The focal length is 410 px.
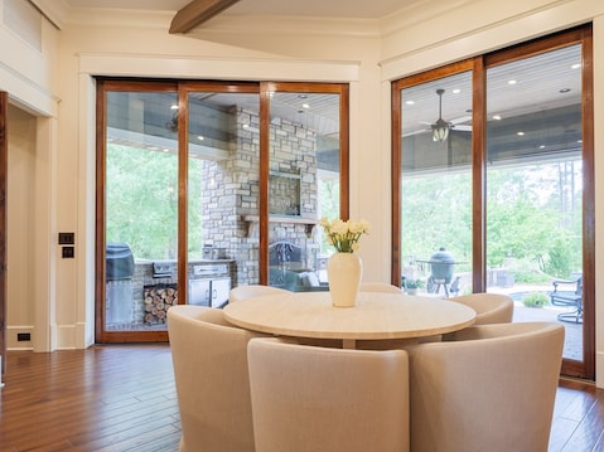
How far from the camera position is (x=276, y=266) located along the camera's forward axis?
444cm

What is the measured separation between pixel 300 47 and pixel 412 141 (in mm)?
1515

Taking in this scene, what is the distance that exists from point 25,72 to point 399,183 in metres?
3.51

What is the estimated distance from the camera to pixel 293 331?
65.3 inches

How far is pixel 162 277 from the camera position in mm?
4416

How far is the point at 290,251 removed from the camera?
177 inches

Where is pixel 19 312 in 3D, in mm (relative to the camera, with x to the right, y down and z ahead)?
(-2677, 830, 4052)

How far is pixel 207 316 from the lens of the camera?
7.07 feet

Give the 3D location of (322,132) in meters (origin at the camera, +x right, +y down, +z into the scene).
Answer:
(0.23, -1.01, 4.50)

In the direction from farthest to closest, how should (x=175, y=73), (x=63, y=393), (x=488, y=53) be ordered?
(x=175, y=73) > (x=488, y=53) > (x=63, y=393)

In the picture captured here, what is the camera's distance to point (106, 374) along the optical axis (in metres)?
3.27

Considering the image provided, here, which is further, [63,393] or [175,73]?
[175,73]

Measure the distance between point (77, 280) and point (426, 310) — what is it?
3.50 metres

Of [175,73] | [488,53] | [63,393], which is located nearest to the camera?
[63,393]

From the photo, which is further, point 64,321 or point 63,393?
point 64,321

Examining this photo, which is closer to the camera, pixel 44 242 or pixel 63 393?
pixel 63 393

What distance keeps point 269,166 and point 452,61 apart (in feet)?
6.72

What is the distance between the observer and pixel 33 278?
13.3 feet

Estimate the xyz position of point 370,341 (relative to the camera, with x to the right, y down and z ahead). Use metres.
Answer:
(0.34, 0.58, 2.05)

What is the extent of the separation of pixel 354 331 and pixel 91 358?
305cm

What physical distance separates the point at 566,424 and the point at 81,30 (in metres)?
5.18

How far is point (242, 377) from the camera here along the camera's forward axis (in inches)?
71.5

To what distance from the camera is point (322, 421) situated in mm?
1378
